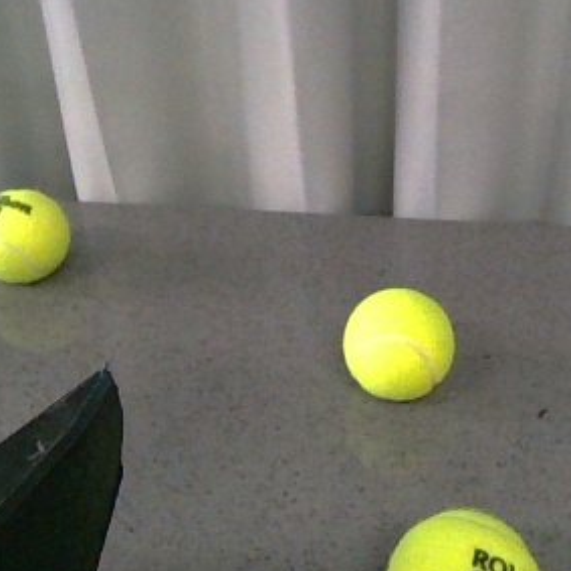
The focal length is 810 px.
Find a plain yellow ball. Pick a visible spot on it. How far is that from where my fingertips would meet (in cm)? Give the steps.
Where the fingertips would meet: pixel (441, 399), depth ≈ 10.0 cm
Plain yellow ball: pixel (21, 235), depth ≈ 56.7 cm
Ahead = object depth - fingertip depth = 56.7 - 10.0 = 46.7 cm
Right of the fingertips ≈ -26.0 cm
Down from the fingertips ≈ -1.1 cm
Distance = √(ahead² + right² + down²) = √(46.7² + (-26.0)² + (-1.1)²) = 53.5 cm
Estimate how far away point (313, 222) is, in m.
0.683
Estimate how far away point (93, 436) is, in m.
0.090
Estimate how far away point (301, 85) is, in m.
0.636
